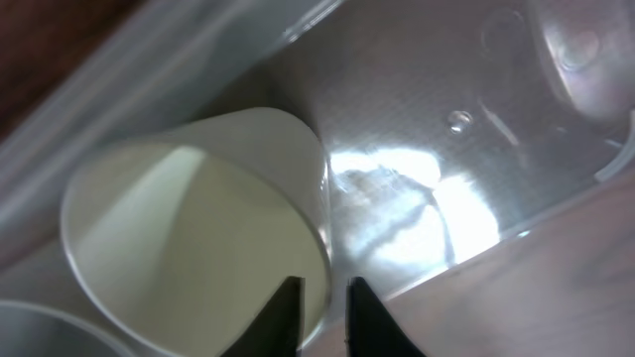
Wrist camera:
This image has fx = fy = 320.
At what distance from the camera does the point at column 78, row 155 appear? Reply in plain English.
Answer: The range from the camera to the point at column 78, row 155 is 165 millimeters.
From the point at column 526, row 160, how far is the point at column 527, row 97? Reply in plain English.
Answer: The actual distance between the point at column 526, row 160 and the point at column 527, row 97 is close to 33 millimeters.
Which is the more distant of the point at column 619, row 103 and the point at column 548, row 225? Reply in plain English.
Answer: Between the point at column 619, row 103 and the point at column 548, row 225, the one lying at greater depth is the point at column 548, row 225.
